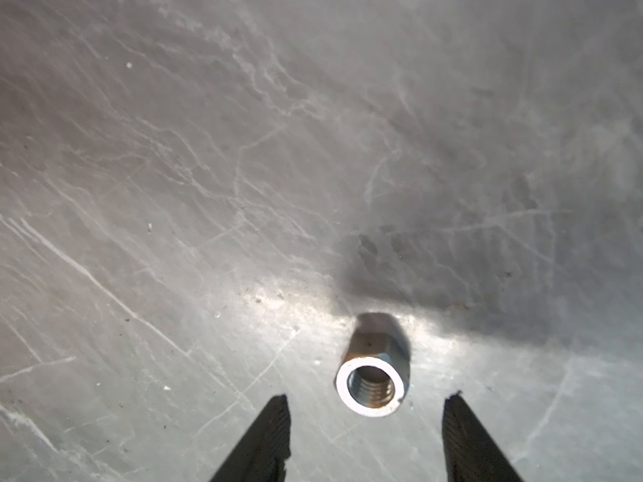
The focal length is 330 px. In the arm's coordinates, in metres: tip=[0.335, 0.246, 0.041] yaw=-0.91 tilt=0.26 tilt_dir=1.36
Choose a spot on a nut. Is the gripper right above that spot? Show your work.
Nut: pixel (371, 382)
Where the gripper would land: (380, 363)
Error right in the picture ≈ -0.003 m
Error up in the picture ≈ -0.008 m
Picture right, in the arm's axes = (cos(yaw), sin(yaw)) = (cos(-0.91), sin(-0.91)) = (0.614, -0.790)
Picture up, in the arm's axes = (-sin(yaw), cos(yaw)) = (0.790, 0.614)
Move = error right * picture right + error up * picture up = -0.003 * (0.614, -0.790) + (-0.008) * (0.790, 0.614) = (-0.008, -0.003) m
New position = tip + move = (0.335, 0.246) + (-0.008, -0.003) = (0.327, 0.243) m
Distance to move = sqrt((-0.008)^2 + (-0.003)^2) = 0.009 m
Lined up (within 0.02 m)? 0.009 < 0.02, so yes
